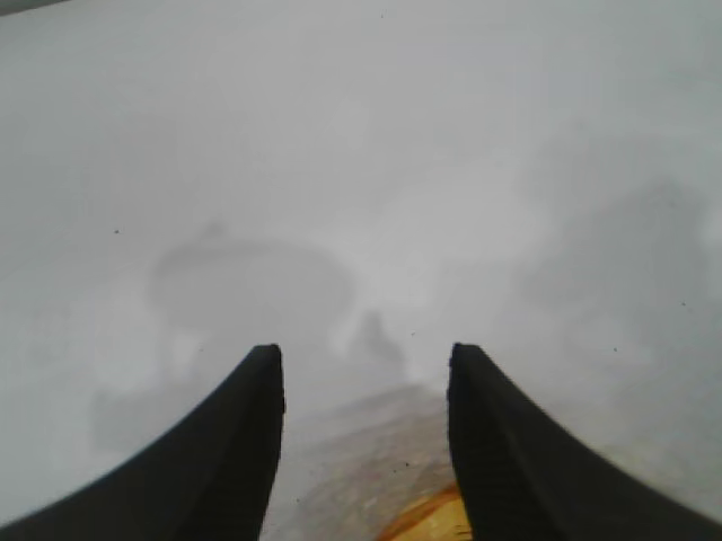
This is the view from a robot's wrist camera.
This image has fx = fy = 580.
### How far does the basket seen at <434, 520> lie from the point of view of this shot, in mm?
250 mm

### Distance from the spot at pixel <635, 232> to the basket seen at <434, 520>, in mm?
159 mm

### How far off is the spot at pixel <635, 232> from whoever took this picture, in mm?
274 mm

### Tell me the distance between the camera and the spot at pixel <163, 334>. Use mm.
257 mm

### How far from the spot at pixel <386, 503> is the spot at pixel <322, 453>, in mm?
35 mm

